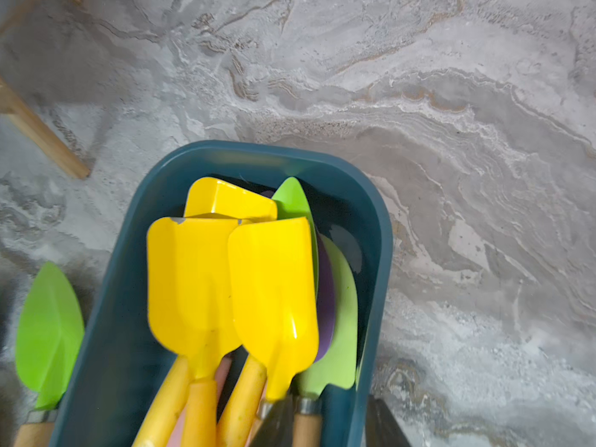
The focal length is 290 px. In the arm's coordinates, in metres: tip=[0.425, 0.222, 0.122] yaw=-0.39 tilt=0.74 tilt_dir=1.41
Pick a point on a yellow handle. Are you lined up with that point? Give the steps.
Yellow handle: at (235, 422)
Spot straight below the gripper: (351, 389)
Gap right in the image ≈ -0.079 m
Gap up in the image ≈ -0.027 m
Image right, in the arm's axes = (cos(yaw), sin(yaw)) = (cos(-0.39), sin(-0.39)) = (0.925, -0.380)
Image up, in the arm's axes = (-sin(yaw), cos(yaw)) = (0.380, 0.925)
Move = gap right * image right + gap up * image up = -0.079 * (0.925, -0.380) + (-0.027) * (0.380, 0.925) = (-0.083, 0.005) m
New position = tip + move = (0.425, 0.222) + (-0.083, 0.005) = (0.342, 0.227) m
Distance to move = sqrt((-0.083)^2 + 0.005^2) = 0.083 m
Lined up (within 0.02 m)? 0.083 >= 0.02, so no
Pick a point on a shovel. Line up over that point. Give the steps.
Shovel: at (50, 321)
Spot straight below the gripper: (351, 389)
Gap right in the image ≈ -0.265 m
Gap up in the image ≈ 0.030 m
Image right, in the arm's axes = (cos(yaw), sin(yaw)) = (cos(-0.39), sin(-0.39)) = (0.925, -0.380)
Image up, in the arm's axes = (-sin(yaw), cos(yaw)) = (0.380, 0.925)
Move = gap right * image right + gap up * image up = -0.265 * (0.925, -0.380) + 0.030 * (0.380, 0.925) = (-0.234, 0.128) m
New position = tip + move = (0.425, 0.222) + (-0.234, 0.128) = (0.191, 0.350) m
Distance to move = sqrt((-0.234)^2 + 0.128^2) = 0.267 m
Lined up already (within 0.02 m)? 0.267 >= 0.02, so no
